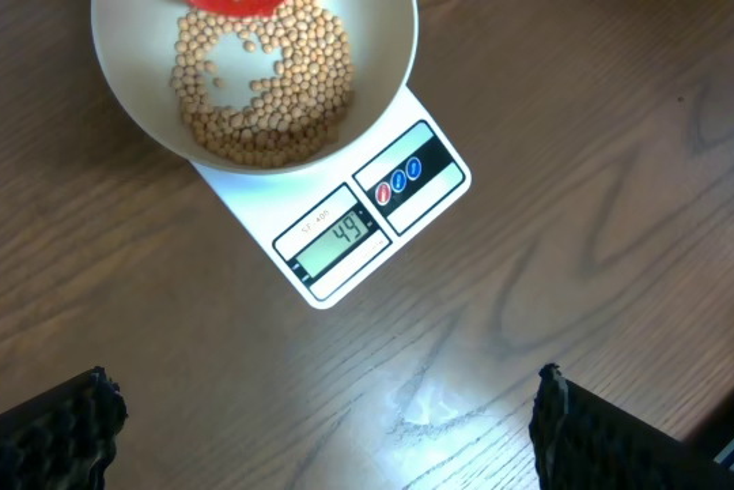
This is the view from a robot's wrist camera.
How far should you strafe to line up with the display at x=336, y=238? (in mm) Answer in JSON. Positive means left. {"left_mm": -4}
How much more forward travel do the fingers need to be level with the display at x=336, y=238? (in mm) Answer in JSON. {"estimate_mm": 210}
